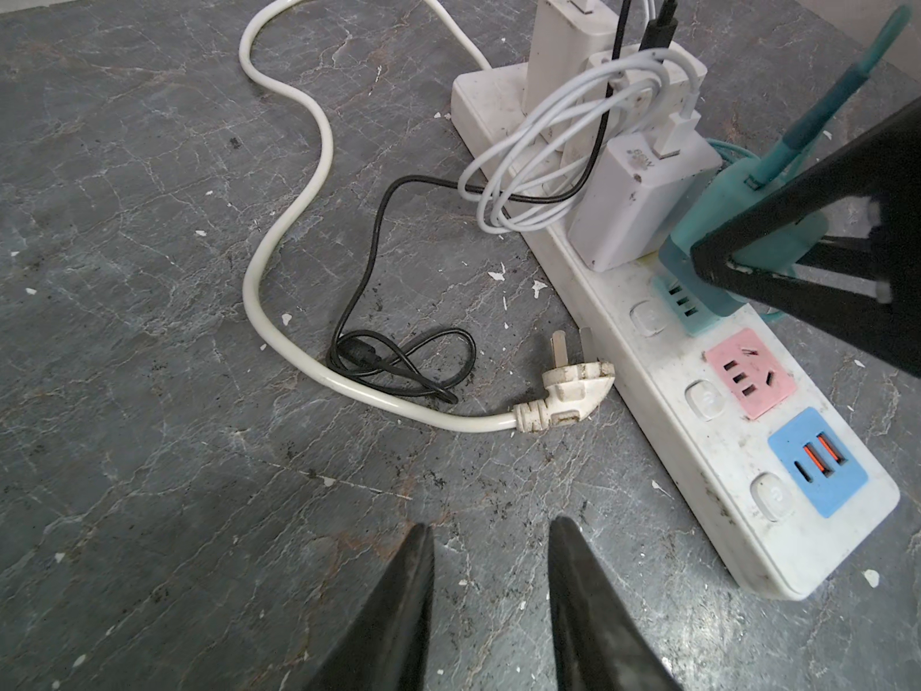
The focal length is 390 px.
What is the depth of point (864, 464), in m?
0.173
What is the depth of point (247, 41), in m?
0.274
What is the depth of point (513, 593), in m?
0.158
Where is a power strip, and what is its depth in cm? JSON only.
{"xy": [783, 483], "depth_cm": 16.3}
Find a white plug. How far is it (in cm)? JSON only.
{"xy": [575, 384], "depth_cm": 17.4}
